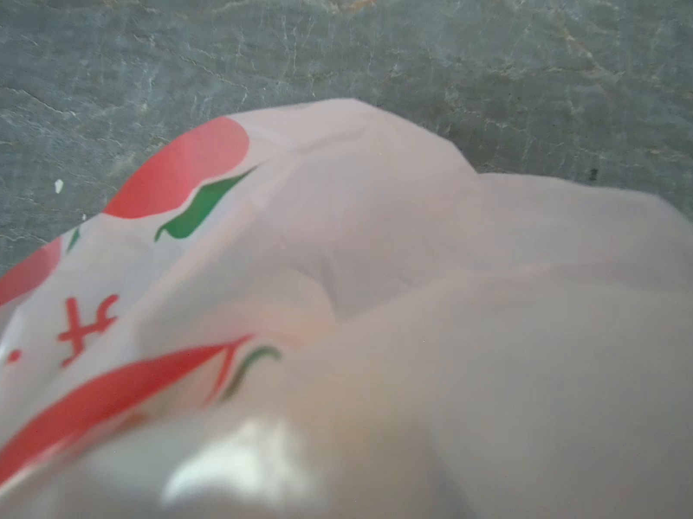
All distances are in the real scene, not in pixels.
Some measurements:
Query: how far point [570, 113] from point [52, 33]
Result: 418 millimeters.
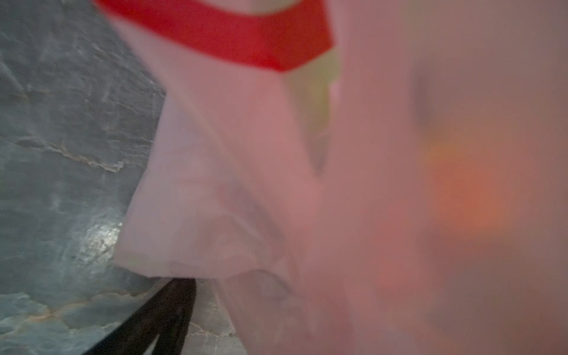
Query: how far point [140, 207] from point [219, 309]
Result: 71 millimeters.
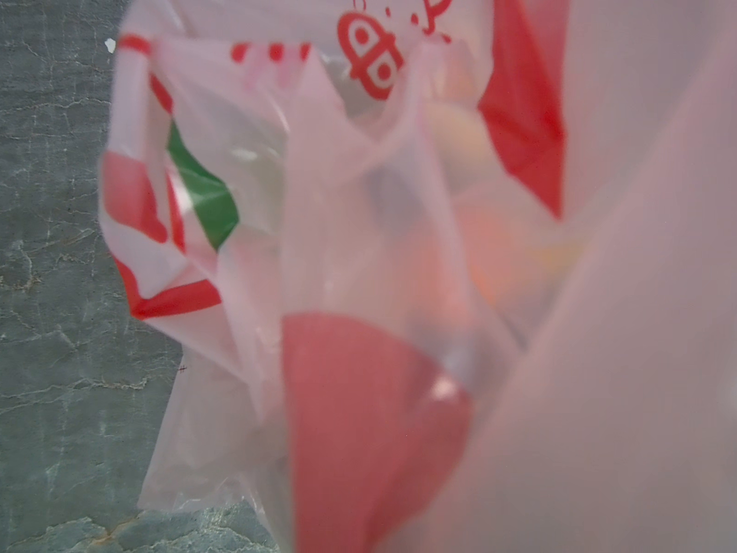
Query: how far point [43, 49] from point [154, 529]
Result: 277 millimeters.
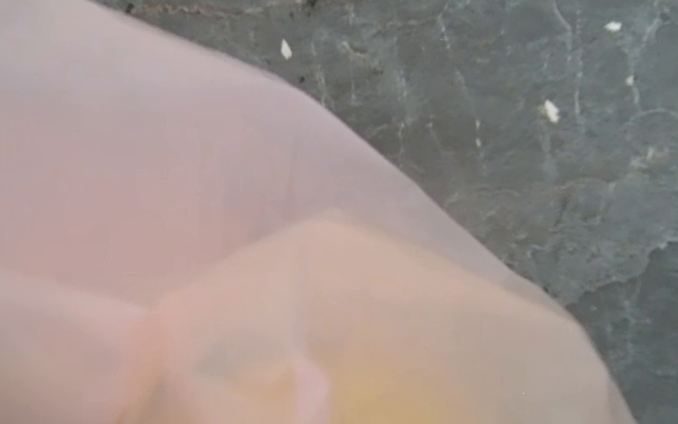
Query: how far point [563, 324] from point [446, 124]
Result: 57 millimeters.
